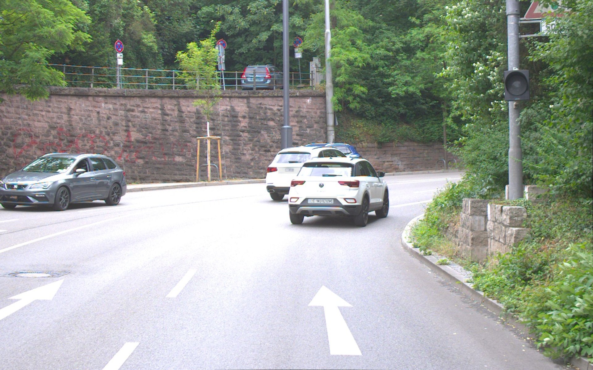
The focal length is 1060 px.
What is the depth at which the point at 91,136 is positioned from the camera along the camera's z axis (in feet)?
133

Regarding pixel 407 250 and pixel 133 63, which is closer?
pixel 407 250

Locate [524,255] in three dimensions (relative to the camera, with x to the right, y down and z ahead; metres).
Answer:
(2.46, 0.79, 11.34)

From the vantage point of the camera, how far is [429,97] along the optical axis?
5397cm

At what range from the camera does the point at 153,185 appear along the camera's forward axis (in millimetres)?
38873

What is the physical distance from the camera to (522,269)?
1138 cm

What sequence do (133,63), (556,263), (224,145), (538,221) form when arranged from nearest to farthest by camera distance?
(556,263)
(538,221)
(224,145)
(133,63)

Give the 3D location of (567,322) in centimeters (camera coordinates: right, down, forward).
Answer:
(217, 112, 842)

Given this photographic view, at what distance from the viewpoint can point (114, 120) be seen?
136 feet

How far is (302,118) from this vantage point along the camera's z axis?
1947 inches

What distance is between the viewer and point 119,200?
29.7m

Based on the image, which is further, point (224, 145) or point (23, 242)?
point (224, 145)

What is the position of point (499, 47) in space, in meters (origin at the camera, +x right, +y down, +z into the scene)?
(4.07, -2.65, 20.95)

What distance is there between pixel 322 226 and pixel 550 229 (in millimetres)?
11455

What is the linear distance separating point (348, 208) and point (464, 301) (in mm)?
11011

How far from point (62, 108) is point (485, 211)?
86.8 ft

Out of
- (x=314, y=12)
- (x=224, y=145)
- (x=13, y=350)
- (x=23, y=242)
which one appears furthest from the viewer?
(x=314, y=12)

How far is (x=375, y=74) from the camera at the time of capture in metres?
53.3

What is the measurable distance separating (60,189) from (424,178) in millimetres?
20784

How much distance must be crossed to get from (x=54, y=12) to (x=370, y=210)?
507 inches

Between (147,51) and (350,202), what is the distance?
118 ft

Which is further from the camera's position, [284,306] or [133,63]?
[133,63]

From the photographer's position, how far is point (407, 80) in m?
49.9
